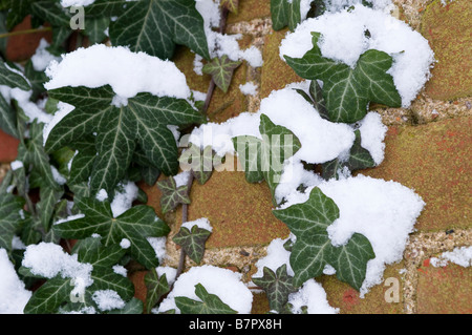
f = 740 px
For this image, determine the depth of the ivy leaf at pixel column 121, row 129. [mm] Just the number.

466

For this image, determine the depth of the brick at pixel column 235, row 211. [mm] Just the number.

452

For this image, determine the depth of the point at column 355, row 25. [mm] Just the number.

421

